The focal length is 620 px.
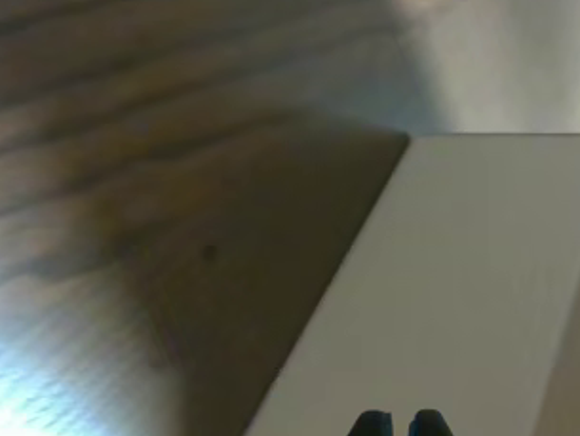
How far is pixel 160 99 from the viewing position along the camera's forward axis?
19.0cm

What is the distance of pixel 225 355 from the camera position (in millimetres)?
215

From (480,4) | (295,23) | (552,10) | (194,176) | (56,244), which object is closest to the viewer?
(56,244)

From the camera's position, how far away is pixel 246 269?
0.220 meters

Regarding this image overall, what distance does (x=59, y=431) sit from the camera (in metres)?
0.173

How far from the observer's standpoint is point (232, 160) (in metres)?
0.212

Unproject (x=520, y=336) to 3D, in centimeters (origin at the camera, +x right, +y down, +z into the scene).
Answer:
(5.2, 2.7, 13.4)

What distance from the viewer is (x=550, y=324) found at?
132 mm

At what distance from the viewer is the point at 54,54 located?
166 mm

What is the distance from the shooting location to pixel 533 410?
0.121 metres

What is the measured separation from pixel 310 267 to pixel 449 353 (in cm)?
10.9

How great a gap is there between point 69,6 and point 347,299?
0.136 m

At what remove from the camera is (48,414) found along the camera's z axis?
170mm

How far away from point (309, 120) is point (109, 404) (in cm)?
12.1

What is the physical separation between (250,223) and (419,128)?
0.406ft

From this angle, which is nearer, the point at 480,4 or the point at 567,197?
the point at 567,197

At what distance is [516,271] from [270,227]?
10.3 centimetres

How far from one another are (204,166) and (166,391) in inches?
2.77

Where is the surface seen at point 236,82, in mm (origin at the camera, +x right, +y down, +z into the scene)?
(-17, -45, 212)

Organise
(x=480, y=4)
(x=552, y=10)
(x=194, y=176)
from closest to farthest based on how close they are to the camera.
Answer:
(x=194, y=176), (x=480, y=4), (x=552, y=10)

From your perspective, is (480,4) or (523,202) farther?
(480,4)

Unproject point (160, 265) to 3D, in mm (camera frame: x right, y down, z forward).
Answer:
(-37, 14, 193)

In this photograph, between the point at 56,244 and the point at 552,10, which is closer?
the point at 56,244
